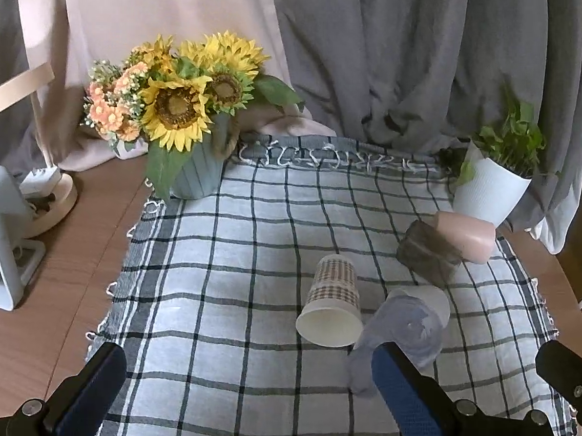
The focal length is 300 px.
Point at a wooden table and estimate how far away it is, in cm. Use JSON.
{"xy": [8, 358], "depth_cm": 31.0}
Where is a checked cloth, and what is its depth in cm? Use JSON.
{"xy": [233, 319], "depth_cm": 35.9}
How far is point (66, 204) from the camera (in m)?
0.490
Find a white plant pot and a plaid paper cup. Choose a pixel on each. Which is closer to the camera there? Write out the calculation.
White plant pot: at (489, 192), depth: about 39.1 cm
Plaid paper cup: at (331, 302), depth: about 29.5 cm
Compare the depths: 29.5 < 39.1
Closer: plaid paper cup
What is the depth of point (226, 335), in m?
0.345
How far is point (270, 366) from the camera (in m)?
0.319
